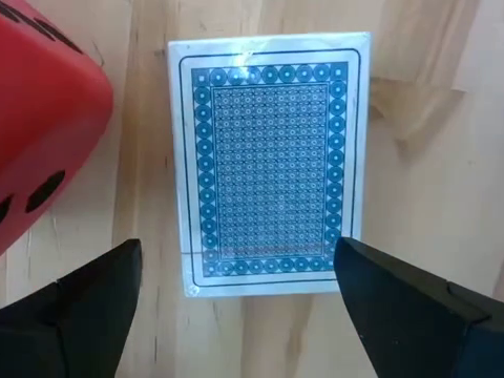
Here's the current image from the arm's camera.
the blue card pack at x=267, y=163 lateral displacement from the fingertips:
1.0 centimetres right
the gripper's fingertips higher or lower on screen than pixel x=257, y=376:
higher
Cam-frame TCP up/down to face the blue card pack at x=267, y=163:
up
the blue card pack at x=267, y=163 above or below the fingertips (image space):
above
